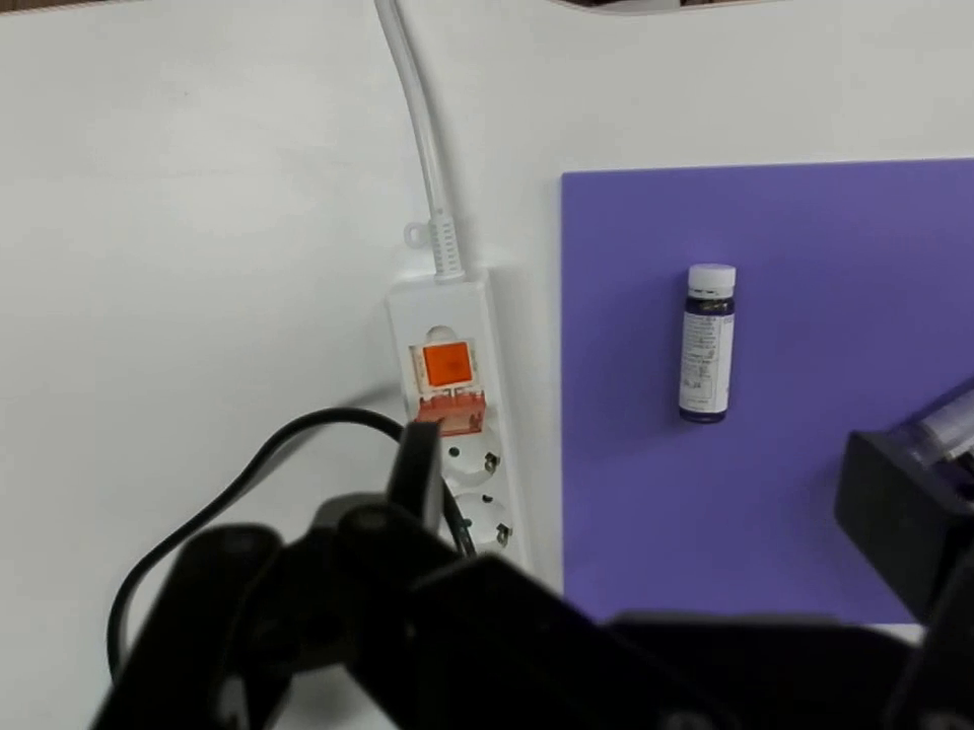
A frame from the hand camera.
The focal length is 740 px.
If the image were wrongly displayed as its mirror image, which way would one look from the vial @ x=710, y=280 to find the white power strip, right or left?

right

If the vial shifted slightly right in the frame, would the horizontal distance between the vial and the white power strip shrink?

no

